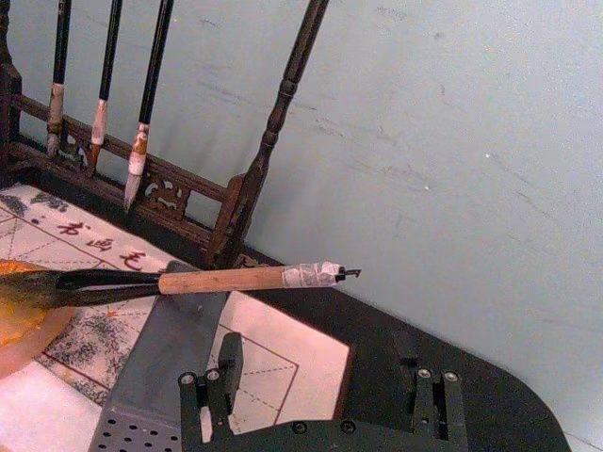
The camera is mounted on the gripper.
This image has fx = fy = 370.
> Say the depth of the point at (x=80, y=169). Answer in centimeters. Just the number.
34.2
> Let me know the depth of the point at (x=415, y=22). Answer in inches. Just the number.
13.2
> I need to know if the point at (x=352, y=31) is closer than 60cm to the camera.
Yes.
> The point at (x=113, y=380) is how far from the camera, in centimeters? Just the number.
24.7
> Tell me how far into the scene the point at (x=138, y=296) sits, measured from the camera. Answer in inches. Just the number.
9.5
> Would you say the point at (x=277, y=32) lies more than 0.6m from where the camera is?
No.
